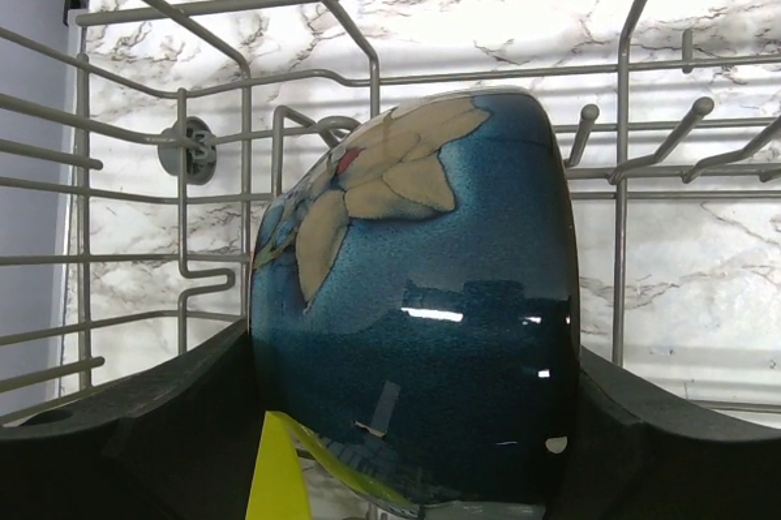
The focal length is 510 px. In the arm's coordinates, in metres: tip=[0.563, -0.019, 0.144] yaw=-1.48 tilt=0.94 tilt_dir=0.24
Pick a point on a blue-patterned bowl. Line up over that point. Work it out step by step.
Blue-patterned bowl: at (415, 316)
Where the gripper would land: (398, 322)
Offset right in the picture ≈ 0.016 m
Offset up in the picture ≈ 0.005 m
Picture right, in the arm's axes = (cos(yaw), sin(yaw)) = (cos(-1.48), sin(-1.48)) = (0.091, -0.996)
Picture up, in the arm's axes = (-sin(yaw), cos(yaw)) = (0.996, 0.091)
Move = offset right × picture right + offset up × picture up = 0.016 × (0.091, -0.996) + 0.005 × (0.996, 0.091) = (0.006, -0.015) m
Goal = tip + move = (0.563, -0.019) + (0.006, -0.015) = (0.569, -0.034) m
Distance to move = √(0.006² + (-0.015)²) = 0.016 m
Lined up before the move (within 0.02 m)? 0.016 < 0.02, so yes
